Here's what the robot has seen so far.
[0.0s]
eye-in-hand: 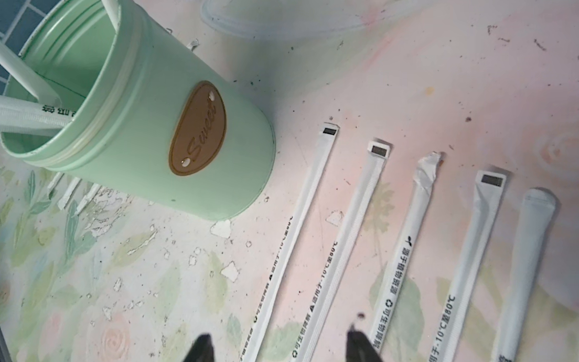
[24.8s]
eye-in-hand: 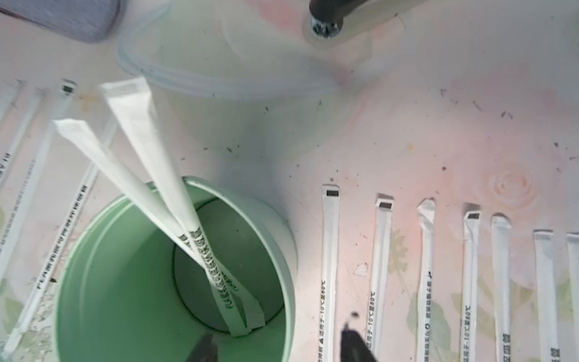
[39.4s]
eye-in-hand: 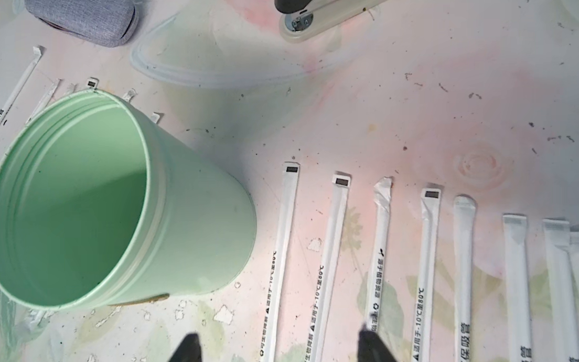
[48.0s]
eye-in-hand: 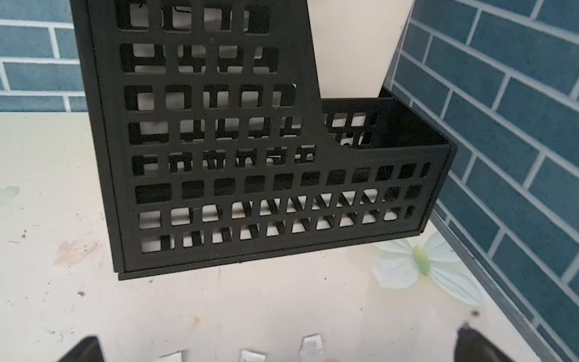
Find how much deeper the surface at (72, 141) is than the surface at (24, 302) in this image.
About 14.4 centimetres.
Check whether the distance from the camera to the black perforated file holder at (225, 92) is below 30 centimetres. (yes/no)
Yes.
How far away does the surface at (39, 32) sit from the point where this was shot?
About 39.1 centimetres.
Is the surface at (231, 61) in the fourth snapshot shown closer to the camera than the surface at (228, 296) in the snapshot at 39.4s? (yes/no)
Yes.
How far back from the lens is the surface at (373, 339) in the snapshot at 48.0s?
About 25.5 centimetres.
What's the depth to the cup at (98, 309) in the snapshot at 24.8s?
About 18.4 centimetres.
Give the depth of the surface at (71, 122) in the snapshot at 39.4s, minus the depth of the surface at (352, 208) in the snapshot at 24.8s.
-9.9 centimetres.
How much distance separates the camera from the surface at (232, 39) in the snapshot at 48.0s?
About 19.1 centimetres.
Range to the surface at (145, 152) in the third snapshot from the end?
About 13.8 centimetres.
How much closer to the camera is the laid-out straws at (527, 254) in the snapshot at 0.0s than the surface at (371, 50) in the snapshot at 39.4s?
12.5 centimetres.
